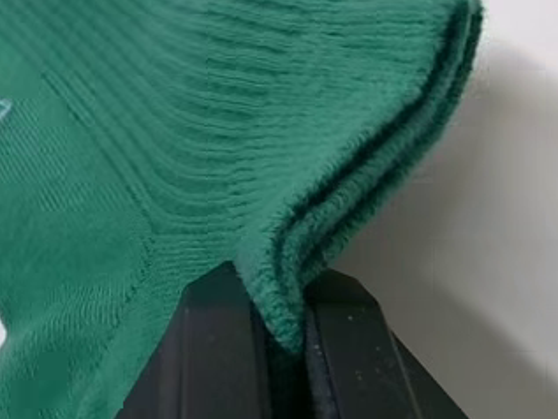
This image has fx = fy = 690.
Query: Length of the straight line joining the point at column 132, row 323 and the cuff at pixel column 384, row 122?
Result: Approximately 5.6 cm.
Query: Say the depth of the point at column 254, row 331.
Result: It's roughly 7.1 cm from the lens.
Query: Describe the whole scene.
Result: A close-up shows a green knit item with a ribbed section, its folded edge pinched between two dark gripper fingers at the bottom. The fabric fills the left and upper part of the view, with small pale marks at the far left edge. On the right is a plain whitish surface with soft shadows.
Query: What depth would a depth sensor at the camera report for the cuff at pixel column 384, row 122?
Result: Approximately 8.6 cm.
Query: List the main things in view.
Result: Green ribbed knit fabric, dark gripper fingers, pale surface
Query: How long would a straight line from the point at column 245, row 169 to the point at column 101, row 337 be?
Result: About 4.0 cm.
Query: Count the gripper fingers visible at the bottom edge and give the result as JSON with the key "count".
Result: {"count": 2}
